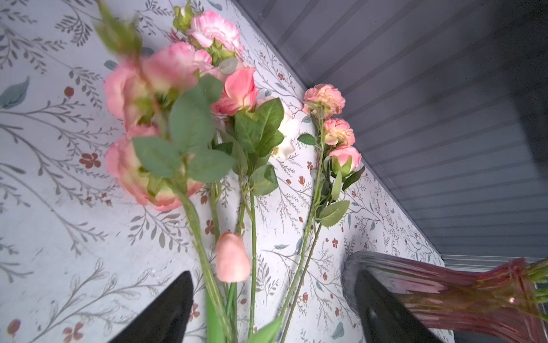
Operator: Figure out whether pixel (98, 310) or pixel (343, 331) is nearer the camera.
Robot: pixel (98, 310)
Operator: Which of pixel (176, 282) and pixel (358, 161) is at the front, depth-wise?
Robot: pixel (176, 282)
Operator: How far is pixel (284, 131) from me, looking through this camera in cm? Round it. Write numbers in words.
Robot: twenty-eight centimetres
Operator: How far from the camera would you say pixel (291, 269) is in cm? Round it. Write numbers in words.
Robot: twenty-eight centimetres
Operator: how far pixel (473, 21) from pixel (343, 331)
Answer in cm. Round it. Write numbers in words.
Robot: fifty centimetres
Operator: Find the distance between pixel (473, 21) and the camera. Answer in cm. Round it. Write numbers in words.
Robot: twenty-nine centimetres
